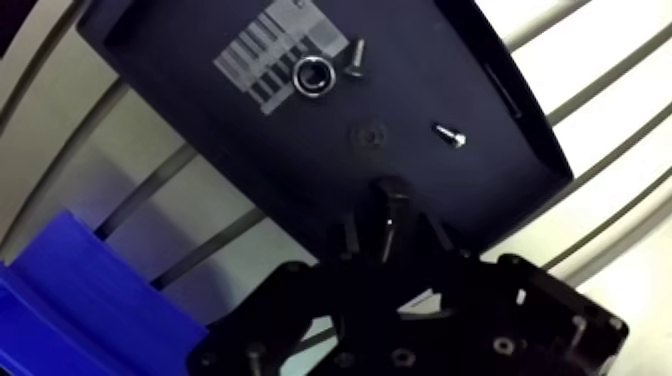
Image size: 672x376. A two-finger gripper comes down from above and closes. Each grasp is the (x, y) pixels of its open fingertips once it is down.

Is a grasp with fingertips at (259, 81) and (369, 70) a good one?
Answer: No

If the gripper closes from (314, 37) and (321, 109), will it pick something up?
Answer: Yes

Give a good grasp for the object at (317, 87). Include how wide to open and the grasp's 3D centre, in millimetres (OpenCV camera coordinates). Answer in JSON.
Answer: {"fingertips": [[294, 129], [334, 14]], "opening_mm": 55, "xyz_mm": [-3, -52, 162]}

